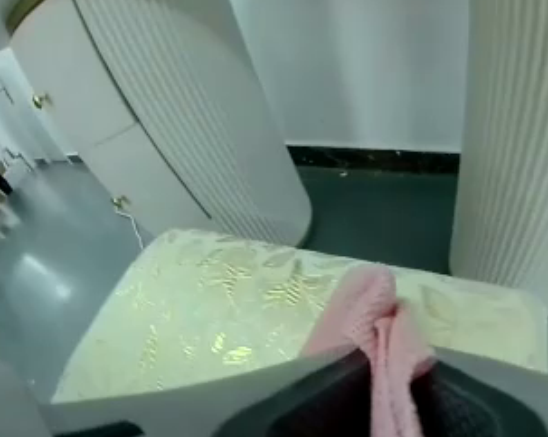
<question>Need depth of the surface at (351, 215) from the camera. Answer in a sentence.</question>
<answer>The camera is 795 mm from the surface at (351, 215).</answer>
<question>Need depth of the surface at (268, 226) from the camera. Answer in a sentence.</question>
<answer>The camera is 664 mm from the surface at (268, 226).</answer>
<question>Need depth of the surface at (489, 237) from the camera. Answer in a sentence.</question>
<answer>The camera is 306 mm from the surface at (489, 237).</answer>
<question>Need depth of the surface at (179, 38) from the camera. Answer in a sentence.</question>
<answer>The camera is 392 mm from the surface at (179, 38).</answer>
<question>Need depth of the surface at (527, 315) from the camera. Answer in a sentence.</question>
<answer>The camera is 103 mm from the surface at (527, 315).</answer>
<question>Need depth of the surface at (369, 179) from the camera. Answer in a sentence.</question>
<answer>The camera is 854 mm from the surface at (369, 179).</answer>
